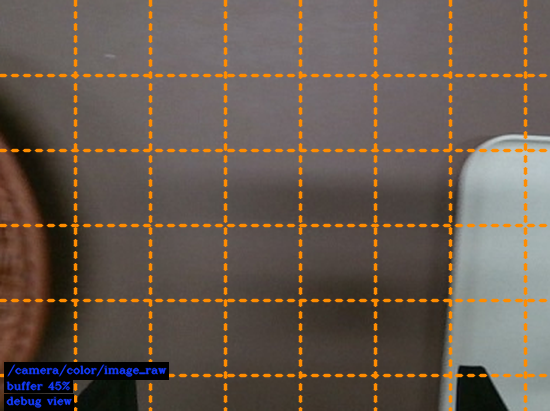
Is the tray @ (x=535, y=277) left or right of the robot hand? Right
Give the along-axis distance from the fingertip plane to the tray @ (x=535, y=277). About 22.8 centimeters
